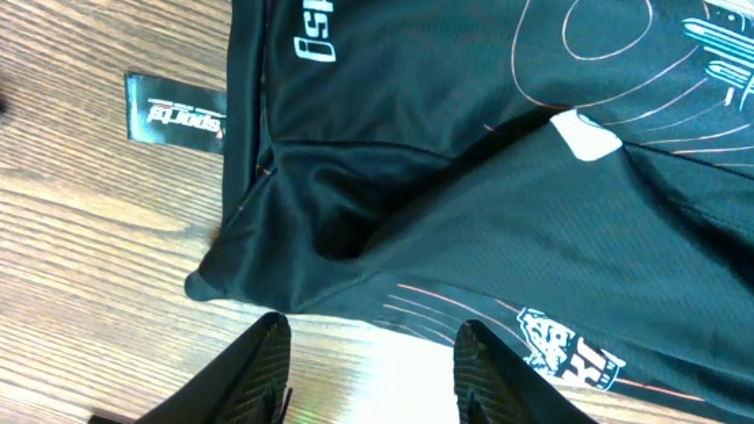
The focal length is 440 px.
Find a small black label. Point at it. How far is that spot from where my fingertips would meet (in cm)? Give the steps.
Where the fingertips would meet: at (371, 336), depth: about 9.5 cm
Small black label: at (175, 110), depth: about 18.9 cm
Ahead = object depth - fingertip depth = 18.9 - 9.5 = 9.4 cm
Right of the fingertips: about -8.5 cm
Down from the fingertips: about -6.4 cm
Total distance = sqrt(ahead^2 + right^2 + down^2) = sqrt(9.4^2 + (-8.5)^2 + (-6.4)^2) = 14.2 cm
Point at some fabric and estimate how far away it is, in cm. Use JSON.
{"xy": [595, 228], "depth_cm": 17.5}
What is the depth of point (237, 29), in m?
0.17
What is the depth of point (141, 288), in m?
0.25
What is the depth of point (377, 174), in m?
0.18
